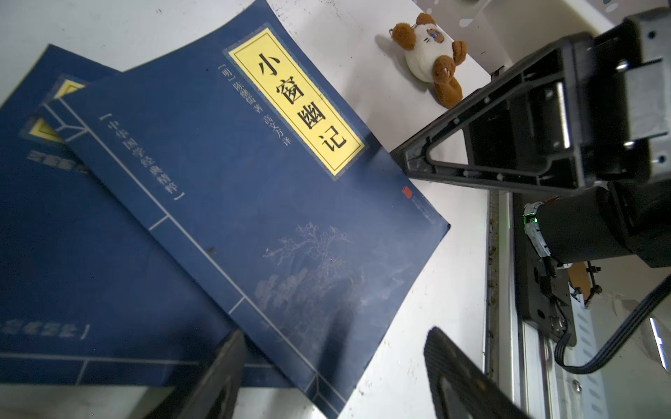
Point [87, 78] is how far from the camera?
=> 11.4 centimetres
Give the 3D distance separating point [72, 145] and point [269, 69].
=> 10.2 centimetres
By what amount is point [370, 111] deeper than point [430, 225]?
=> 6.1 centimetres
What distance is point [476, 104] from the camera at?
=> 12.1 centimetres
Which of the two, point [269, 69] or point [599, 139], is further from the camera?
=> point [269, 69]
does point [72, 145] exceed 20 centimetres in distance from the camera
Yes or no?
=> no
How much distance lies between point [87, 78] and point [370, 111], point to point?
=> 19.1 centimetres
